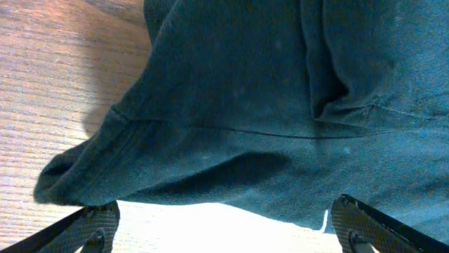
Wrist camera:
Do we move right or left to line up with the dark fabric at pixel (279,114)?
right

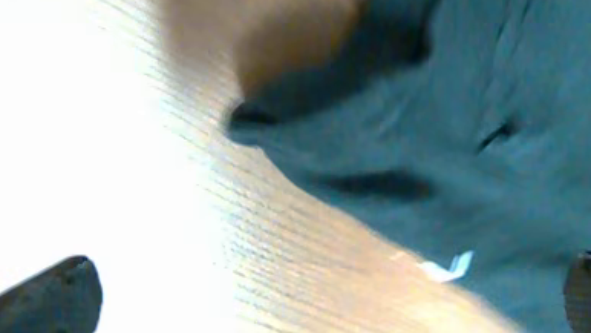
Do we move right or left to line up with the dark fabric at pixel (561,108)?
right

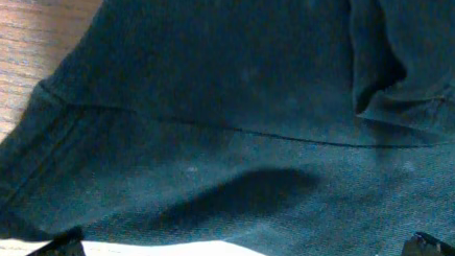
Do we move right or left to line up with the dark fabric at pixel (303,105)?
right

